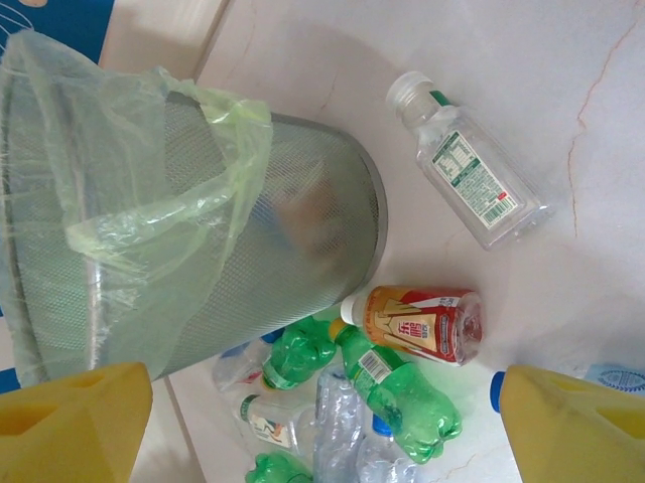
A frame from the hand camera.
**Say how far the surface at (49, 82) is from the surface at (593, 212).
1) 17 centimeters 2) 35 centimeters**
2) 35 centimeters

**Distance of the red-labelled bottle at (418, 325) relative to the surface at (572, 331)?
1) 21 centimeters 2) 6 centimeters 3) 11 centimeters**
3) 11 centimeters

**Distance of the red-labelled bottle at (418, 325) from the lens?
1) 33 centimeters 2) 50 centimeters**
1) 33 centimeters

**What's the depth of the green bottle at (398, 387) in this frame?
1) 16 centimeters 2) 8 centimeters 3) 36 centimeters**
3) 36 centimeters

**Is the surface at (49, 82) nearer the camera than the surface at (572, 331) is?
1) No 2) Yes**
2) Yes

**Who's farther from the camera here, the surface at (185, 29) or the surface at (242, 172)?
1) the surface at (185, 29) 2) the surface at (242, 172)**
1) the surface at (185, 29)

